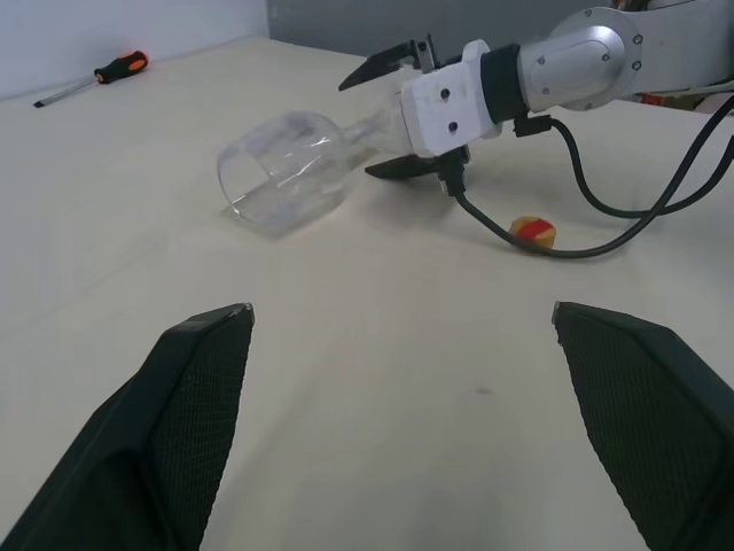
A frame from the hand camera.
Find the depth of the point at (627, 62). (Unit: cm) 26.2
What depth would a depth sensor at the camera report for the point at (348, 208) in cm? 35.7
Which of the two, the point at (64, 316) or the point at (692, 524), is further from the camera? point at (64, 316)
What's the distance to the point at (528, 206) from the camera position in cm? 35.3
